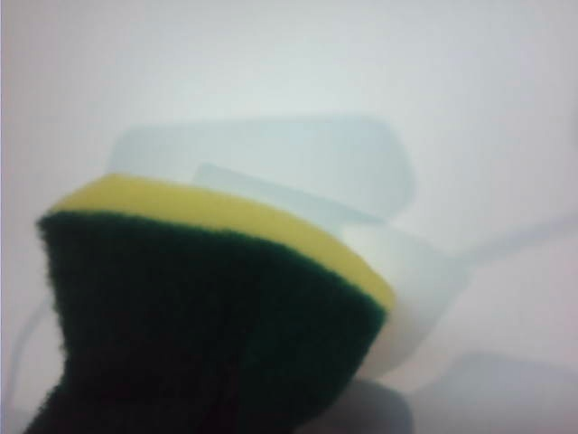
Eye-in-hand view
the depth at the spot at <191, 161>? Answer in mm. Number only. 110
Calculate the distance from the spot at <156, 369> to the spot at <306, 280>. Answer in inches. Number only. 1.4
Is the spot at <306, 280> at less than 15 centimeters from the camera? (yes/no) Yes.
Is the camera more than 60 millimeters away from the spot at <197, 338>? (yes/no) Yes.
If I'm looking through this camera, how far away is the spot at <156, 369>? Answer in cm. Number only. 8.4
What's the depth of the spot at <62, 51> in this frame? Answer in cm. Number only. 12.7
